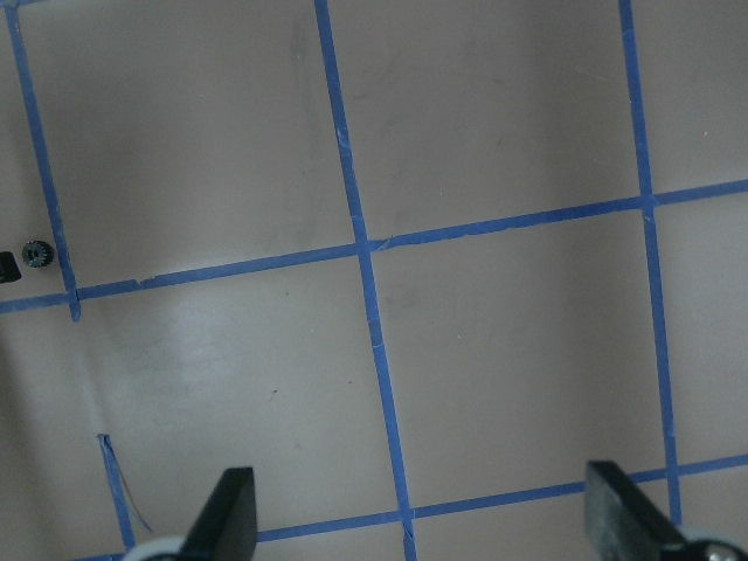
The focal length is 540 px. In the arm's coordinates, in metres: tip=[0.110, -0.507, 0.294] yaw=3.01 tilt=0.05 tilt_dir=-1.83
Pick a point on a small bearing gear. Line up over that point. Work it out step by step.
Small bearing gear: pixel (37, 254)
Going straight down, the gripper lands at: (389, 328)
Offset right in the picture ≈ -0.287 m
Offset up in the picture ≈ 0.071 m
Picture right, in the arm's axes = (cos(yaw), sin(yaw)) = (cos(3.01), sin(3.01)) = (-0.991, 0.131)
Picture up, in the arm's axes = (-sin(yaw), cos(yaw)) = (-0.131, -0.991)
Move = offset right × picture right + offset up × picture up = -0.287 × (-0.991, 0.131) + 0.071 × (-0.131, -0.991) = (0.275, -0.108) m
Goal = tip + move = (0.110, -0.507) + (0.275, -0.108) = (0.385, -0.615) m
Length of the move = √(0.275² + (-0.108)²) = 0.295 m
Lined up to begin with (within 0.02 m)? 0.295 ≥ 0.02, so no
